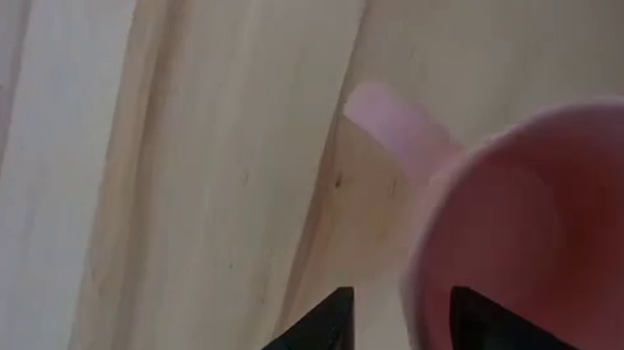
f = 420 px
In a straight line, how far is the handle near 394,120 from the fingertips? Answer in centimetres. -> It measures 10.3 cm.
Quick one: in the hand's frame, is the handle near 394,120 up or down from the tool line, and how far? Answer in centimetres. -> It's 4.0 cm up.
